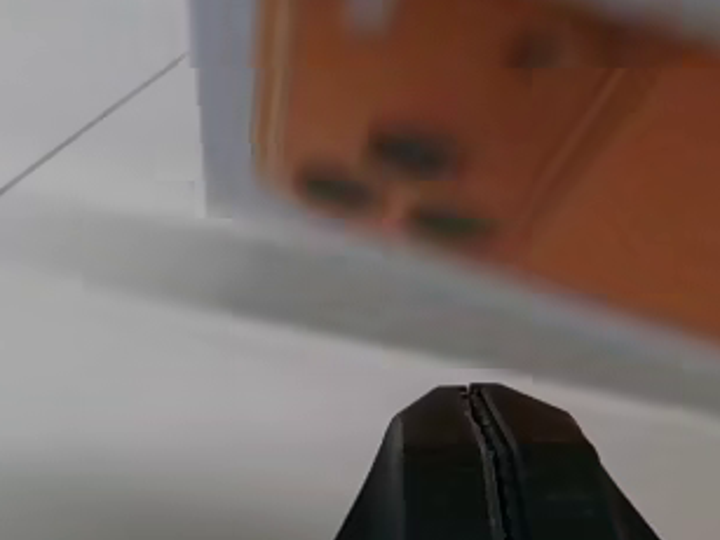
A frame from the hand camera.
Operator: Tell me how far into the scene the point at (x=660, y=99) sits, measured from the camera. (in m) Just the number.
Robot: 0.120
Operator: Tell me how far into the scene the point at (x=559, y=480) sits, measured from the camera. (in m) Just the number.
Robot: 0.072
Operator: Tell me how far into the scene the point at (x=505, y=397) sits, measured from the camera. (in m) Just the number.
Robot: 0.090
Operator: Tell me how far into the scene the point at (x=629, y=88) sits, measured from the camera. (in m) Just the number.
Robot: 0.120
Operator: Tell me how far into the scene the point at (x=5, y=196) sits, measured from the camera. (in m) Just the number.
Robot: 0.275
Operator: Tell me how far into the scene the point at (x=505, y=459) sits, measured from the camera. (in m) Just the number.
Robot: 0.075
